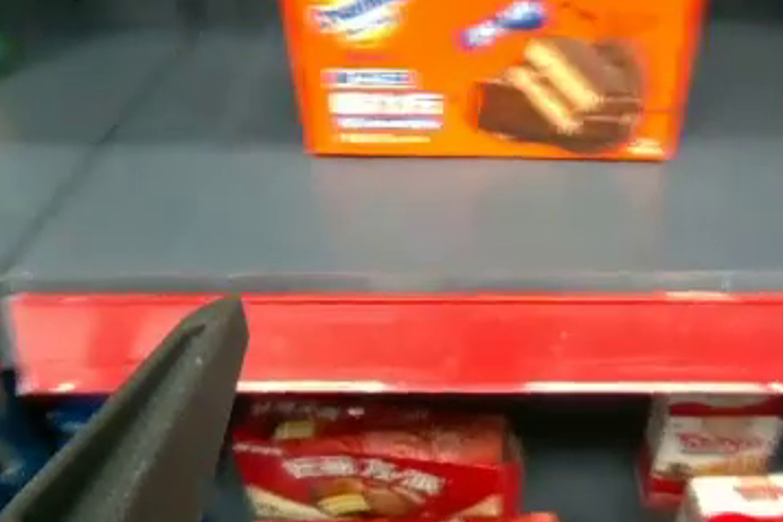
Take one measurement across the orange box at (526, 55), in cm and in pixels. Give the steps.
Physical span ≈ 18.2 cm
Endpoints: (290, 55), (691, 55)
Span in the image = 691 - 290 = 401 px
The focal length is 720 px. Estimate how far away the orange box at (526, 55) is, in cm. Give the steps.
Depth = focal length · physical span / span in the image = 720 · 18.2 / 401 = 32.7 cm
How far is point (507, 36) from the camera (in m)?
0.320
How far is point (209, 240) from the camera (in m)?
0.299
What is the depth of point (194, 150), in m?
0.350
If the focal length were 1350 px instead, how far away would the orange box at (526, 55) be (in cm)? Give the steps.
Depth = focal length · physical span / span in the image = 1350 · 18.2 / 401 = 61.3 cm
